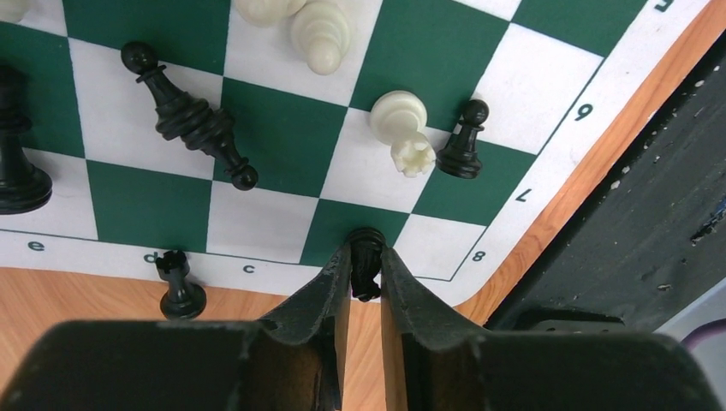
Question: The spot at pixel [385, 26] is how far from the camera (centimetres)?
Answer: about 10.1 centimetres

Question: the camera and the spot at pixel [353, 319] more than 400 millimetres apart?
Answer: no

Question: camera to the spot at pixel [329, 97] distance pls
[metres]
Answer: about 0.112 metres

